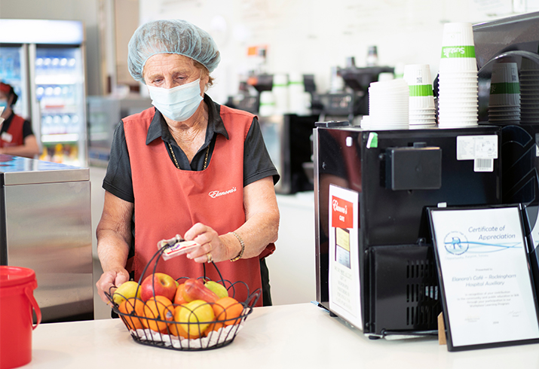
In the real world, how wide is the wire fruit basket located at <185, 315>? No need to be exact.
0.3 m

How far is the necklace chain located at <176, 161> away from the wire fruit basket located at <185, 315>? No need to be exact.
0.6 m

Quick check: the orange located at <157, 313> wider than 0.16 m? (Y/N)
N

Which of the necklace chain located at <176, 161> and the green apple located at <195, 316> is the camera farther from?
the necklace chain

